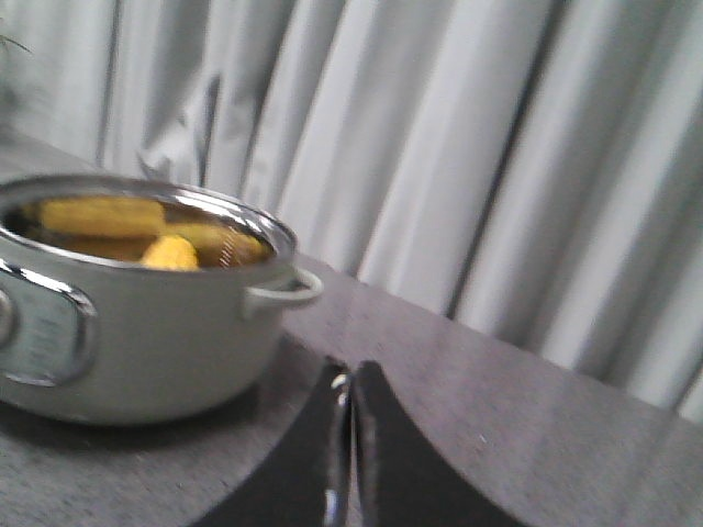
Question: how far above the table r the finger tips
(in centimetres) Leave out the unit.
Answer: 20.4

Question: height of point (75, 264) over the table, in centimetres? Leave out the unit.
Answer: 12.8

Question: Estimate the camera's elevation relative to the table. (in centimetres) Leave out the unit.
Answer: 26.7

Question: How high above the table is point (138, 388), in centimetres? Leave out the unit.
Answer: 5.2

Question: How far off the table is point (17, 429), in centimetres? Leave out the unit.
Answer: 0.0

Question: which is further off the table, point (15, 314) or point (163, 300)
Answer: point (163, 300)

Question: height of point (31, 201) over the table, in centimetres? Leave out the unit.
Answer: 11.6

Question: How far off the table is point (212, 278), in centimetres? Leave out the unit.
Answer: 13.0

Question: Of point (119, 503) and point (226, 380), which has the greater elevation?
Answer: point (226, 380)

